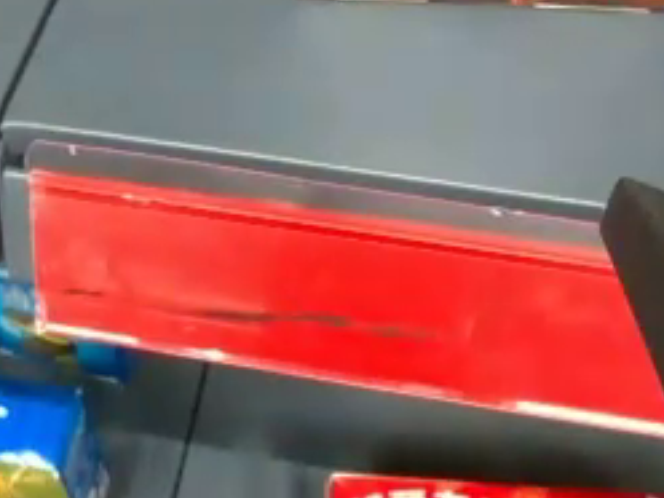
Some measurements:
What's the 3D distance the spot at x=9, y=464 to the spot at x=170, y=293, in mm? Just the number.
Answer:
276
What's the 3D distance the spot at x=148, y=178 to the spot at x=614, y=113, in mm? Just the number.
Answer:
109
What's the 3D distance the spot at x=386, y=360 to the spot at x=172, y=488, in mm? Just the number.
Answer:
369
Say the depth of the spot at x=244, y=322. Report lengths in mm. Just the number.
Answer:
211
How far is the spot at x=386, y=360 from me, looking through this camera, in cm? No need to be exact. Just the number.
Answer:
22
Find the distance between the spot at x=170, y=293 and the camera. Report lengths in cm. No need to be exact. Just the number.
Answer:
21
